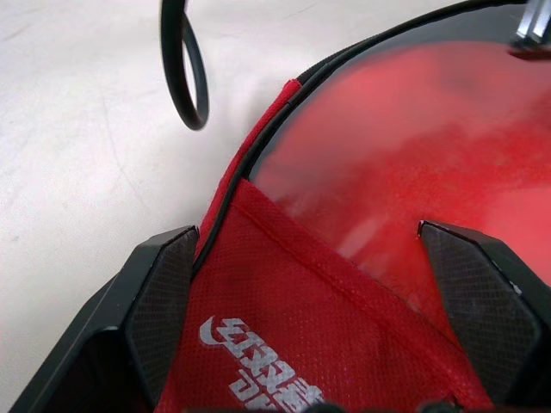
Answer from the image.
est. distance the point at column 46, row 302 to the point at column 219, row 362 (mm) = 68
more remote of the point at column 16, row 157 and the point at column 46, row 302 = point at column 16, row 157
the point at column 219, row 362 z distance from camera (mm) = 87
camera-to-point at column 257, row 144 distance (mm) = 113
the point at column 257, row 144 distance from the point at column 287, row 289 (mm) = 48
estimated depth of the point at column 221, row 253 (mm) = 103
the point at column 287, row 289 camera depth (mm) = 101
